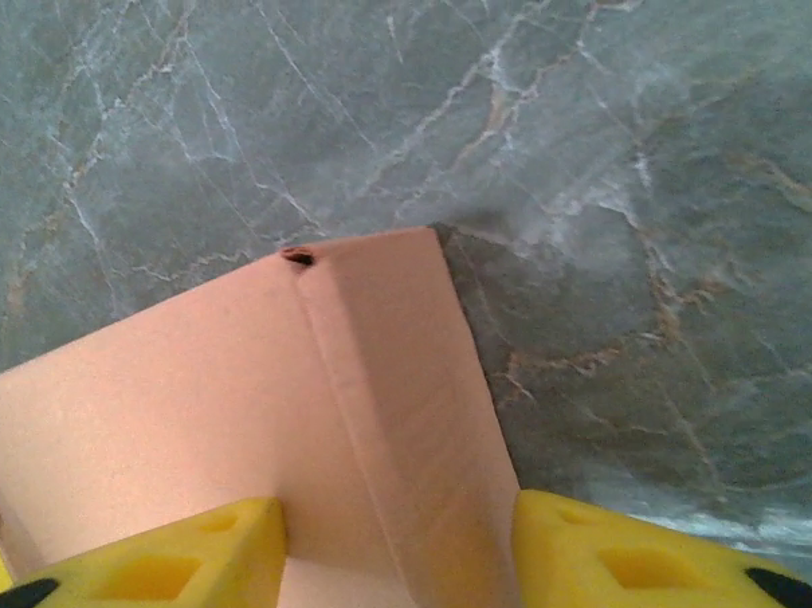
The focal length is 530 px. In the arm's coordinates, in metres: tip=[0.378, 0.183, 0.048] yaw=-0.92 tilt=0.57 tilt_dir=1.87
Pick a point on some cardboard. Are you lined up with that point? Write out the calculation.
Cardboard: pixel (314, 381)
Where the gripper would land: (395, 515)
Offset right in the picture ≈ -0.008 m
Offset up in the picture ≈ 0.027 m
Picture right, in the arm's axes = (cos(yaw), sin(yaw)) = (cos(-0.92), sin(-0.92)) = (0.606, -0.796)
Picture up, in the arm's axes = (-sin(yaw), cos(yaw)) = (0.796, 0.606)
Move = offset right × picture right + offset up × picture up = -0.008 × (0.606, -0.796) + 0.027 × (0.796, 0.606) = (0.017, 0.023) m
Goal = tip + move = (0.378, 0.183) + (0.017, 0.023) = (0.395, 0.206) m
Length of the move = √(0.017² + 0.023²) = 0.029 m
Lined up (within 0.02 m)? 0.029 ≥ 0.02, so no
